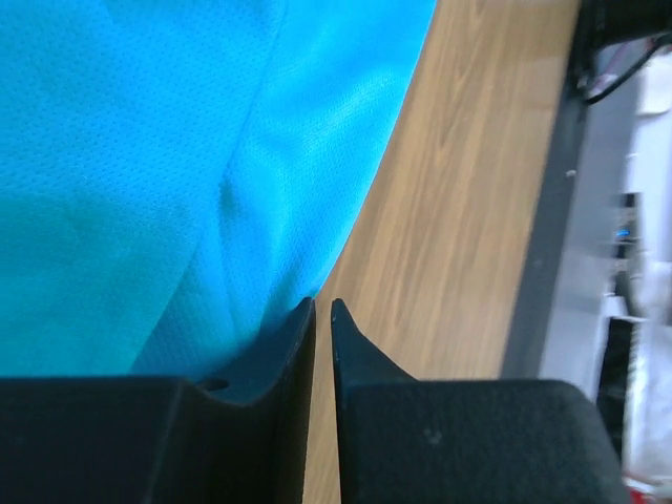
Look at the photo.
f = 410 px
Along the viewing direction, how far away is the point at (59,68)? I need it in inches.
3.6 in
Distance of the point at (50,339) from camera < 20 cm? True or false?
true
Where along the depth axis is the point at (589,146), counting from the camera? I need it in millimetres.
531 mm
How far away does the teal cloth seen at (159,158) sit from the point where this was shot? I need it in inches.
4.3 in
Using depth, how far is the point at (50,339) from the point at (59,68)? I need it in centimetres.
6.2 cm
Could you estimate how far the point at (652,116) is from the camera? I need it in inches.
87.9 in
